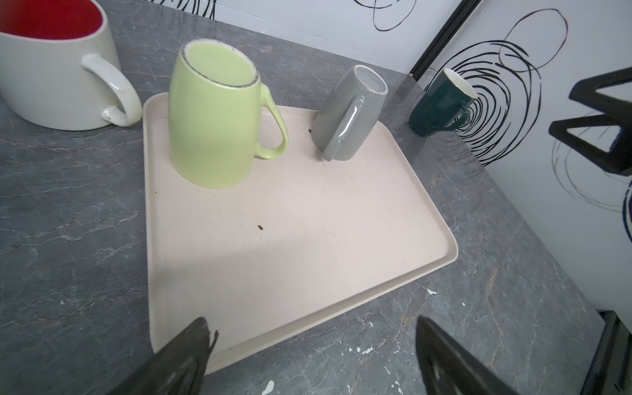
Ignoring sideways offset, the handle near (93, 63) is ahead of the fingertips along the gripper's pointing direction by 13 cm.
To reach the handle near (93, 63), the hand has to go left.
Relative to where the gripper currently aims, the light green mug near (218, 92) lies 7 cm to the left and 8 cm up.
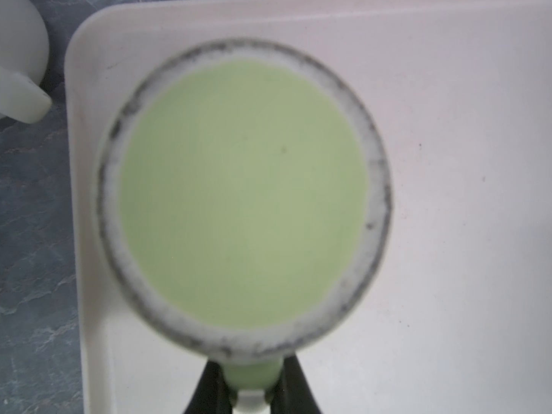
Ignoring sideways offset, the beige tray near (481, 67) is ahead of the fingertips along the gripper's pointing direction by 13 cm.
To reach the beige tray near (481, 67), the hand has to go right.
